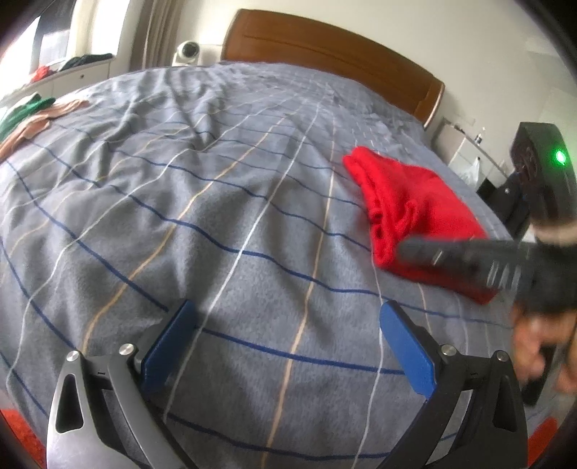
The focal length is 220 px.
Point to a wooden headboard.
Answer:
[325,47]

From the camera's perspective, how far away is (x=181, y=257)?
0.369ft

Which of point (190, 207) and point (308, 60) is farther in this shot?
point (308, 60)

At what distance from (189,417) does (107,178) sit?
17.7 centimetres

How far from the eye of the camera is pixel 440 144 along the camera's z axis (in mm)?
1396

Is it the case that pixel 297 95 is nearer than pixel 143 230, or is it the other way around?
pixel 143 230

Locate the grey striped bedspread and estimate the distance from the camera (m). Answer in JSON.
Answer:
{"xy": [216, 217], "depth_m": 0.140}

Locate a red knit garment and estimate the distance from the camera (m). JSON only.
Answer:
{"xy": [415, 213], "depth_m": 0.168}

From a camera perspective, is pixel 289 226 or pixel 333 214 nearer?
pixel 289 226

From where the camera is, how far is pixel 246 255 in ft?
0.420

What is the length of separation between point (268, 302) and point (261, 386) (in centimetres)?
4.4

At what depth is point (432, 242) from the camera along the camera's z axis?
13.2cm

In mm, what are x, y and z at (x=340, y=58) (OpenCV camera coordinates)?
(392, -1315, 1176)

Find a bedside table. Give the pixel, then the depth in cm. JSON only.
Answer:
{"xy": [465, 159], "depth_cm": 117.4}

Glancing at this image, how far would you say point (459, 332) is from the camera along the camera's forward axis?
13.1 centimetres

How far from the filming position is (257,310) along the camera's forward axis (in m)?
0.108

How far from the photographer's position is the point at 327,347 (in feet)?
0.341

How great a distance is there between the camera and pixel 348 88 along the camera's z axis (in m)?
1.067

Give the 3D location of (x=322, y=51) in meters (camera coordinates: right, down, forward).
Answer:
(0.259, -1.362, 1.163)

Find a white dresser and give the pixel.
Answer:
(72, 76)

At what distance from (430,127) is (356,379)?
6.923 feet
